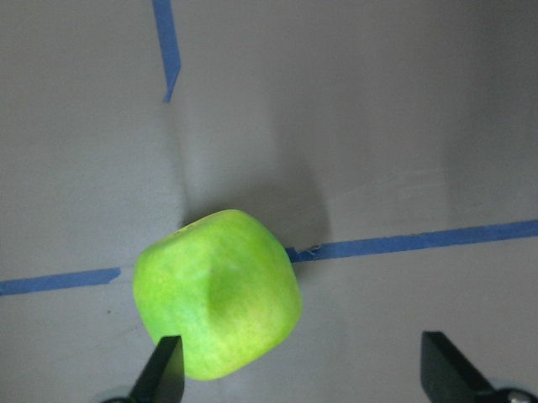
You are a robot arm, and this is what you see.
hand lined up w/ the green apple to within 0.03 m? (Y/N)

N

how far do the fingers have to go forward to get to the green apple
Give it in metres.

About 0.013 m

